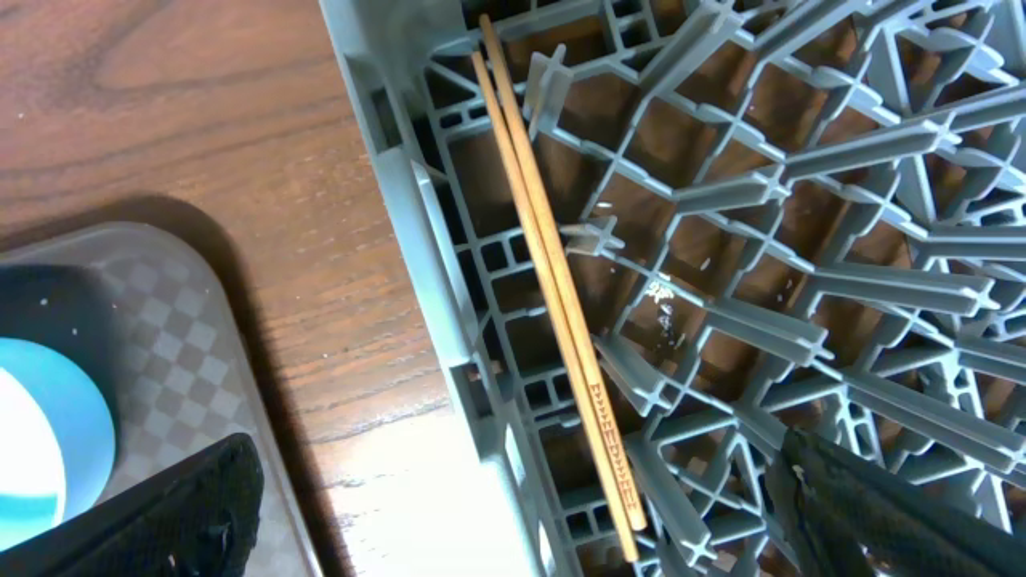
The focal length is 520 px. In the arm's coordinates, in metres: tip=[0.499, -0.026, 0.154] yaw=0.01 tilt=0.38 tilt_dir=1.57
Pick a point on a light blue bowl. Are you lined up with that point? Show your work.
Light blue bowl: pixel (55, 414)
Where the gripper would land: (507, 346)
Gap right in the image ≈ -0.190 m
Gap up in the image ≈ -0.027 m
Image right, in the arm's axes = (cos(yaw), sin(yaw)) = (cos(0.01), sin(0.01)) = (1.000, 0.010)
Image up, in the arm's axes = (-sin(yaw), cos(yaw)) = (-0.010, 1.000)
Move = gap right × image right + gap up × image up = -0.190 × (1.000, 0.010) + (-0.027) × (-0.010, 1.000) = (-0.190, -0.029) m
Goal = tip + move = (0.499, -0.026) + (-0.190, -0.029) = (0.309, -0.055) m
Distance to move = √((-0.190)² + (-0.029)²) = 0.192 m
Lined up (within 0.02 m)? 0.192 ≥ 0.02, so no
